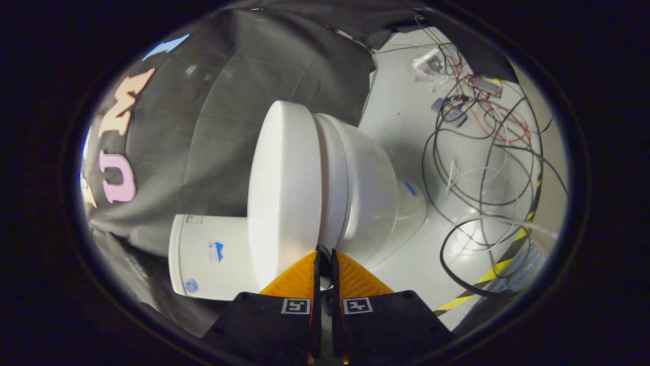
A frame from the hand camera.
Prompt: When you look at this photo, can you tell me which of the two, the surface at (344, 235) or the smooth white plastic toilet lid at (284, 188), is positioned farther away from the camera that took it? Answer in a sentence.
Response: Of the surface at (344, 235) and the smooth white plastic toilet lid at (284, 188), the one farther from the camera is the surface at (344, 235).

Prompt: Estimate the distance between the camera and the surface at (245, 231). Answer in inches. Tell me briefly.
Response: The surface at (245, 231) is at a depth of 18.0 inches.

Prompt: Now find how far the smooth white plastic toilet lid at (284, 188) is from the surface at (449, 232). Answer in inches. Answer in a sentence.
Response: Between the surface at (449, 232) and the smooth white plastic toilet lid at (284, 188), the distance is 16.0 inches.

Prompt: Compute the depth of the surface at (446, 125) in camera coordinates. Answer in inches. Answer in a sentence.
Response: Seen from the camera, the surface at (446, 125) lies at a depth of 13.9 inches.

Prompt: Which is more close to camera, the surface at (441, 208) or the surface at (192, 142)? Answer in a sentence.
Response: Depth-wise, of the surface at (441, 208) and the surface at (192, 142), the nearer is the surface at (441, 208).

